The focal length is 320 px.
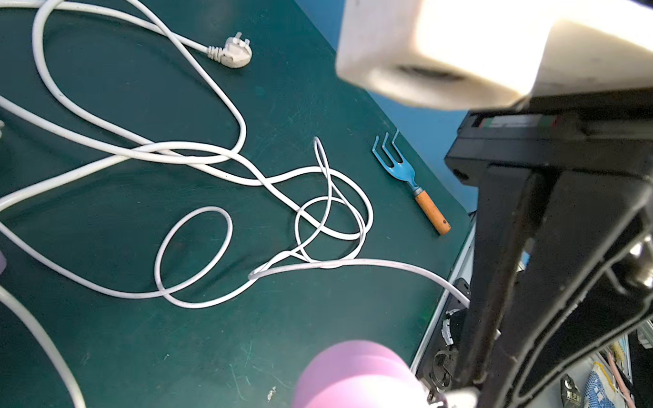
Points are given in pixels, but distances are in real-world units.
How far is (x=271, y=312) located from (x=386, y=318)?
159 mm

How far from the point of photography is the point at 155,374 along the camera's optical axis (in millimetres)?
263

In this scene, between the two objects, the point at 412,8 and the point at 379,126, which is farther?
the point at 379,126

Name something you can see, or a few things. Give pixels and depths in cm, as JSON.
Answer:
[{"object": "white charging plug", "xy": [236, 53], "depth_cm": 44.8}, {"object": "pink-purple headset case", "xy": [350, 385], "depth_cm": 7.6}]

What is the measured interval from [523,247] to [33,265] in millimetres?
329

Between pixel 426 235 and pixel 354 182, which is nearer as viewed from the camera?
pixel 354 182

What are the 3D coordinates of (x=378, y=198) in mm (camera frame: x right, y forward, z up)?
(84, 504, 6)

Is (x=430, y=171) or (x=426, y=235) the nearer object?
(x=426, y=235)

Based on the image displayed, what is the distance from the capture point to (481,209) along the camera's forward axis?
11.3cm

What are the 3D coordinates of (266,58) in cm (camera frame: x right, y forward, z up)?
(-8.7, 51.2, 20.1)

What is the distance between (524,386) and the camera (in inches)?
3.95

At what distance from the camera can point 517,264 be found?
0.101 metres

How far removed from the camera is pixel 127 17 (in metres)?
0.405

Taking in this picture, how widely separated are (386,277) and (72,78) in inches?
15.72

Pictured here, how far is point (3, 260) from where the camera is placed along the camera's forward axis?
0.809 ft

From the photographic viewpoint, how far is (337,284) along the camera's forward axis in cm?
39.1

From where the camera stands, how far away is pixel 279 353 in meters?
0.319

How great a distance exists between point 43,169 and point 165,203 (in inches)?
3.56
